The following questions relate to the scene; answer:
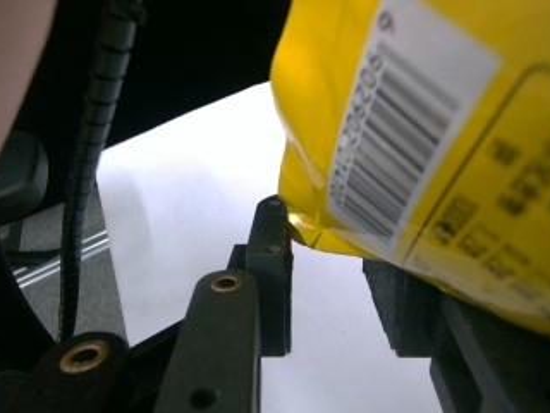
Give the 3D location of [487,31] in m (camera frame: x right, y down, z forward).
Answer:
(0.022, -0.018, 0.038)

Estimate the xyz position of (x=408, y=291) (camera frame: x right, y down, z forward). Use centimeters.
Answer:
(2.8, 1.8, 7.7)

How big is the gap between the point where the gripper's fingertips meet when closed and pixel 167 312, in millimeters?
174

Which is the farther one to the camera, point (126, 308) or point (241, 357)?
point (126, 308)

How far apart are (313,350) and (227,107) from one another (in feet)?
0.85

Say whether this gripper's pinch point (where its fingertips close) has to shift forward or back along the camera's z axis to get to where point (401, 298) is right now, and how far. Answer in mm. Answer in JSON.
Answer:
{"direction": "back", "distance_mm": 33}

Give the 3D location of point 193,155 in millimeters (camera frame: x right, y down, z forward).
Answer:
(-73, -46, 346)

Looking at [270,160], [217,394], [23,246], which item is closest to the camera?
[217,394]

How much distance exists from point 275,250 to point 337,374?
0.484ft

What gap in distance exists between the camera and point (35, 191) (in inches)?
9.35

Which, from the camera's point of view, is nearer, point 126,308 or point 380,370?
point 380,370

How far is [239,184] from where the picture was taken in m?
0.31

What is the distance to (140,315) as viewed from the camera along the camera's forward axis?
9.92 inches

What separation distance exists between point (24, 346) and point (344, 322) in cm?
29.4

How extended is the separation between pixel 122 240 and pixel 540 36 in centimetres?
30.4

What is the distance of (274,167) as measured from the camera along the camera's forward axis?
0.31 metres

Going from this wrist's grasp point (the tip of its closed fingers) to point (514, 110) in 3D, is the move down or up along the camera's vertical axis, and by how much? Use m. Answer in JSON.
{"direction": "up", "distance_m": 0.017}

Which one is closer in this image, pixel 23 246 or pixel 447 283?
pixel 447 283

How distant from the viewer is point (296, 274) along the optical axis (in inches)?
9.66

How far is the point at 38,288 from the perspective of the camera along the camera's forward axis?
1.11 meters

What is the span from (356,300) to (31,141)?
242 millimetres

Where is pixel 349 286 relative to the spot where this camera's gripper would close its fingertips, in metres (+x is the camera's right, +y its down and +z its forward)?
(0.031, 0.044, 0.120)

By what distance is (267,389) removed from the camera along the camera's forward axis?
0.20 m

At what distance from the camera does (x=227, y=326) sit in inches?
2.43

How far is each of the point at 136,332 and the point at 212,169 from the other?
144 millimetres

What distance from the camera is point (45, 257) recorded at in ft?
3.81

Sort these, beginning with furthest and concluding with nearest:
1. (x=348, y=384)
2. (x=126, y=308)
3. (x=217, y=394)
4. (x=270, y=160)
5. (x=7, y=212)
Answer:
(x=270, y=160) > (x=126, y=308) > (x=7, y=212) > (x=348, y=384) > (x=217, y=394)
